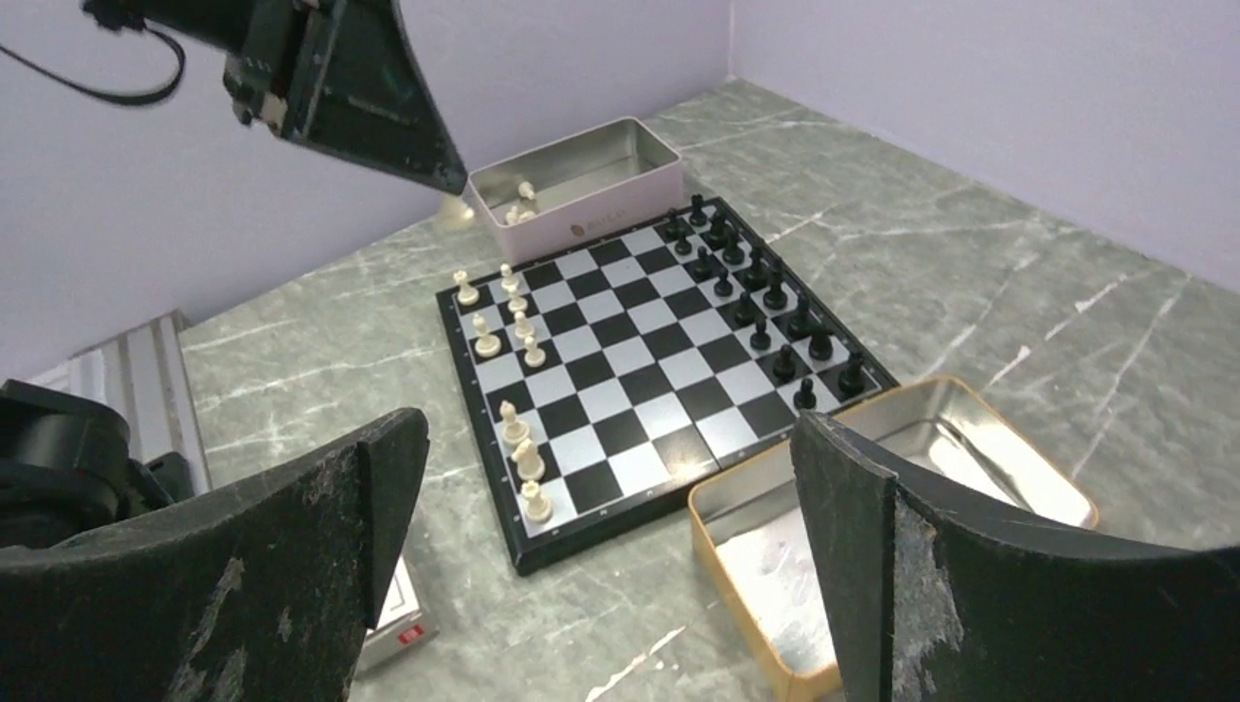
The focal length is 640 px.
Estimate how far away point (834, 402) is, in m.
0.431
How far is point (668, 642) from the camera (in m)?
0.353
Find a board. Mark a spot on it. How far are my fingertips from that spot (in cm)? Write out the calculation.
Where the fingertips would meet: at (606, 428), depth ≈ 14.9 cm
Board: at (652, 402), depth ≈ 44.8 cm
Ahead = object depth - fingertip depth = 44.8 - 14.9 = 29.9 cm
Right of the fingertips ≈ 2.1 cm
Down from the fingertips ≈ 2.0 cm
Total distance = sqrt(ahead^2 + right^2 + down^2) = sqrt(29.9^2 + 2.1^2 + 2.0^2) = 30.0 cm
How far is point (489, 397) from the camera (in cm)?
47.1
